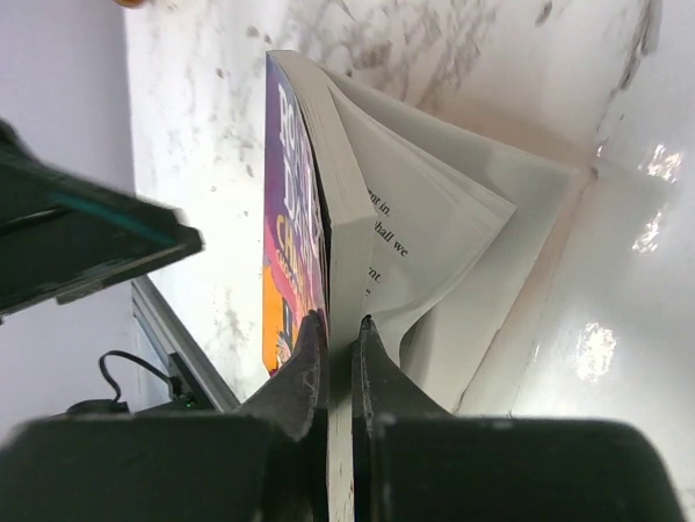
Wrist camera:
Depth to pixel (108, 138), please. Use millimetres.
about 618 millimetres

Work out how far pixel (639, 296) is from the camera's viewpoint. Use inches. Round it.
about 5 inches

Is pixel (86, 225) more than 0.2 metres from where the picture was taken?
no

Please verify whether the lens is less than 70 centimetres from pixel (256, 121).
yes

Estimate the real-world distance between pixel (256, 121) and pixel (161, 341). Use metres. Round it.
about 0.42 metres

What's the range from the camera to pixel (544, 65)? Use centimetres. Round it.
about 15 centimetres

